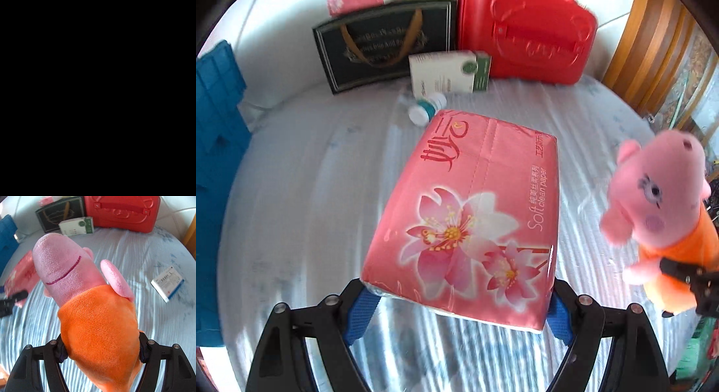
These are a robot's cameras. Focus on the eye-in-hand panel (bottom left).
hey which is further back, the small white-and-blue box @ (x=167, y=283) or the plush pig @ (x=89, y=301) The small white-and-blue box is farther.
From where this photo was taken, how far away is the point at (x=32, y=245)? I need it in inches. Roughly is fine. Roughly 15 in.
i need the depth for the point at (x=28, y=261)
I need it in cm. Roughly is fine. Close to 15 cm.
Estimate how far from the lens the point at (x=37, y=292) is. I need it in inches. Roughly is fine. It's about 10 in away.
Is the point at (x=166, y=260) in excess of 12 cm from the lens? yes
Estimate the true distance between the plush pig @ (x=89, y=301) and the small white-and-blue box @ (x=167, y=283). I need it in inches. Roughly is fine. Roughly 9 in.
